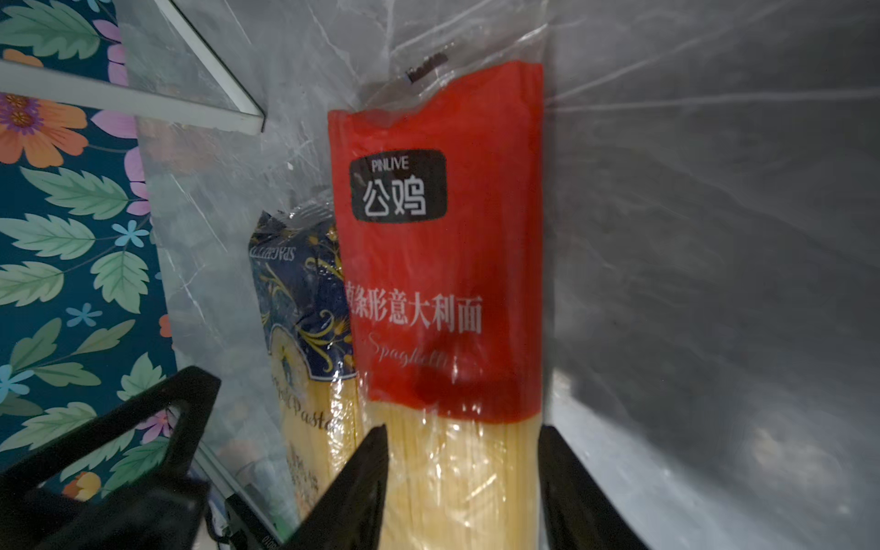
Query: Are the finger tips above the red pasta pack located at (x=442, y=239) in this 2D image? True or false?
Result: False.
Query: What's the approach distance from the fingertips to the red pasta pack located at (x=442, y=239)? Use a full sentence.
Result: To be level with the red pasta pack located at (x=442, y=239), the gripper must still advance 30 mm.
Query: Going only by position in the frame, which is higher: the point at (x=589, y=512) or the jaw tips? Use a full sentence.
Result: In the frame, the jaw tips appear higher than the point at (x=589, y=512).
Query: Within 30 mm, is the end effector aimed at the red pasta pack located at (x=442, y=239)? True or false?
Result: False.
